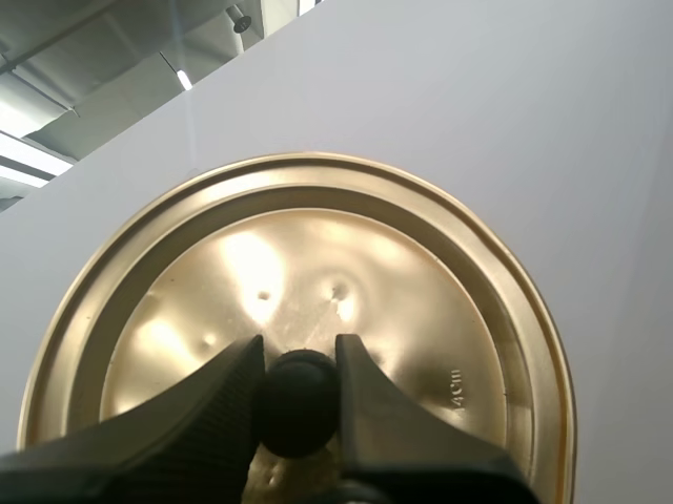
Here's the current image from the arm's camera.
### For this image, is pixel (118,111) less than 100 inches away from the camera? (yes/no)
Yes.

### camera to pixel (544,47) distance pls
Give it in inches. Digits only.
17.3

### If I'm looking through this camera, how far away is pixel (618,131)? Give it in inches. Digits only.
17.4

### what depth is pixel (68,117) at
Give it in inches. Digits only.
56.8

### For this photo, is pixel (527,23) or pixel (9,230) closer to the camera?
pixel (9,230)

